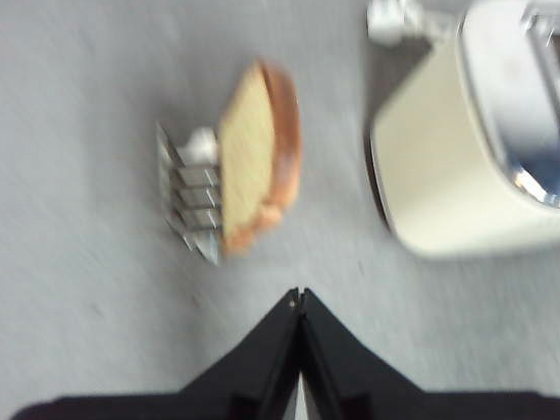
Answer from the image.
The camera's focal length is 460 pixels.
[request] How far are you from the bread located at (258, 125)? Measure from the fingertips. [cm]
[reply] 21.3
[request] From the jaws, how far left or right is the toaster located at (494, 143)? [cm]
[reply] right: 11.2
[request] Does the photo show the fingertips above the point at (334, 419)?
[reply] yes
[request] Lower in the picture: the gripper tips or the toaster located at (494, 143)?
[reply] the gripper tips
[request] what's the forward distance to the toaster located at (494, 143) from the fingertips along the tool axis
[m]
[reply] 0.163
